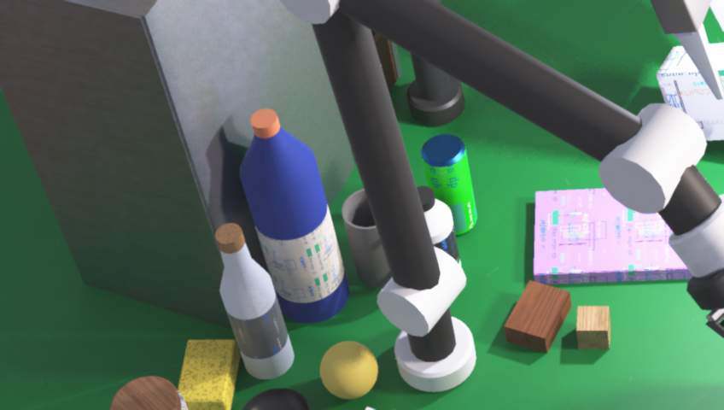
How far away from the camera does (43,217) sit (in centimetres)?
247.7

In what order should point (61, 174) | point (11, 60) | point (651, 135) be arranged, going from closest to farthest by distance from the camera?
point (651, 135)
point (11, 60)
point (61, 174)

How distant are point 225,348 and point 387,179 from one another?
384mm

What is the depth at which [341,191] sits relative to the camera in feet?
7.948

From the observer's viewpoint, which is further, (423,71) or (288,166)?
(423,71)

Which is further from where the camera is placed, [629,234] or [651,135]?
[629,234]

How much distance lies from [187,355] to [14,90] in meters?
0.373

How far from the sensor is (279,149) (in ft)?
6.887

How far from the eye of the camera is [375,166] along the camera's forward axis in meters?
1.945

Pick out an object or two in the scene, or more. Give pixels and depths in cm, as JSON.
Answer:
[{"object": "block", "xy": [538, 316], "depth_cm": 220.1}, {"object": "bottle", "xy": [293, 222], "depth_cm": 215.1}]

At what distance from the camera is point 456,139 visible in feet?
7.430

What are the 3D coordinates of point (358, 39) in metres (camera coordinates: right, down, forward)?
(-0.004, -0.160, 1.831)

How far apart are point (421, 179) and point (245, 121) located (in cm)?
34.0

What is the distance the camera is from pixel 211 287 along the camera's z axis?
7.368 feet

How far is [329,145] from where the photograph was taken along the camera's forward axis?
2.366m

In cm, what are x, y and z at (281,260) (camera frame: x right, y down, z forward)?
(-9.4, 6.5, 220.4)

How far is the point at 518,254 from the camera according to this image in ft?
7.567

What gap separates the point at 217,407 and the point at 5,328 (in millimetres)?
333
